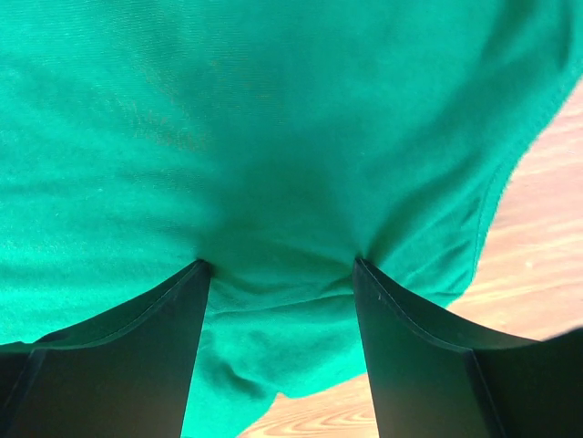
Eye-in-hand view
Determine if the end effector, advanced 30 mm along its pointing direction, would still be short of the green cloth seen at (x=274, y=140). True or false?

false

